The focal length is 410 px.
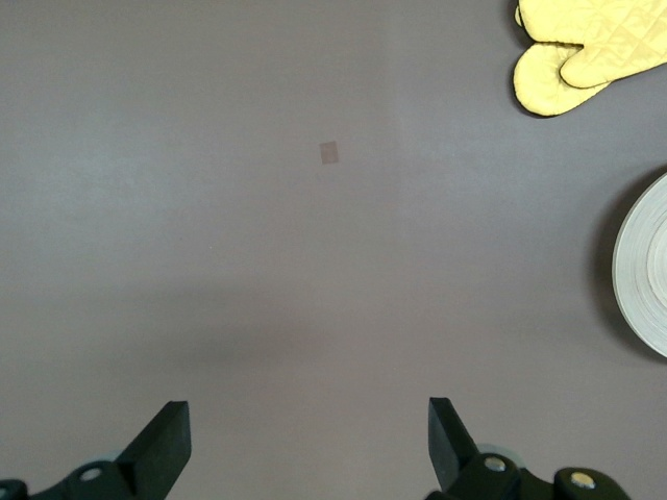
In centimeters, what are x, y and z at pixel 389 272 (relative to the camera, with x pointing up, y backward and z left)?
(-2.6, -58.5, -7.6)

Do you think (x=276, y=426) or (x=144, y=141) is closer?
(x=144, y=141)

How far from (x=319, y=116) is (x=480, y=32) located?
0.247m

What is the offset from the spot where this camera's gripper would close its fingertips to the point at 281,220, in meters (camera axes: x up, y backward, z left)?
(0.112, -0.418, 0.069)

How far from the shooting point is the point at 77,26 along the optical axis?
1.852ft

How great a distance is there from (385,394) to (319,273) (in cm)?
20.7

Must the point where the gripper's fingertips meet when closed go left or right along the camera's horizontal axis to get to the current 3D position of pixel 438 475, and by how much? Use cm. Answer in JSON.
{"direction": "right", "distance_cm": 4.4}

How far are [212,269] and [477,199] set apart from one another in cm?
39.6

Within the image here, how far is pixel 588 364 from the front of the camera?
589 millimetres

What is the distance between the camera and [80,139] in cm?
58.1

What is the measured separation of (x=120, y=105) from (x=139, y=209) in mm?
150

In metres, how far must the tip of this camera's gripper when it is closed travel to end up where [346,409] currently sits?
0.477

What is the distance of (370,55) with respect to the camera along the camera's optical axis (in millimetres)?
556

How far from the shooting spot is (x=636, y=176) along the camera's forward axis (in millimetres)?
559

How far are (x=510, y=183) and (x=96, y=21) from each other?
0.625 meters

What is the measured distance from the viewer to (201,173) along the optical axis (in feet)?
1.904

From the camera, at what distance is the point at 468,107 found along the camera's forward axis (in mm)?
559

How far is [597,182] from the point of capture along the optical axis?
56.2cm

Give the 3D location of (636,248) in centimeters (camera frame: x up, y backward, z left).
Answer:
(0.9, -55.7, -41.7)

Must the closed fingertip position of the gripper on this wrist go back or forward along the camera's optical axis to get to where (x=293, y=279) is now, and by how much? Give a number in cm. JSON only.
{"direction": "forward", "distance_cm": 42.6}

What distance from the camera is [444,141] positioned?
1.852ft

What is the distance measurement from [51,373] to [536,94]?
0.819 m

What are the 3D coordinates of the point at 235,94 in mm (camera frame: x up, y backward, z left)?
(226, -567, 143)

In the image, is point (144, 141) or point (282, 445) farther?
point (282, 445)
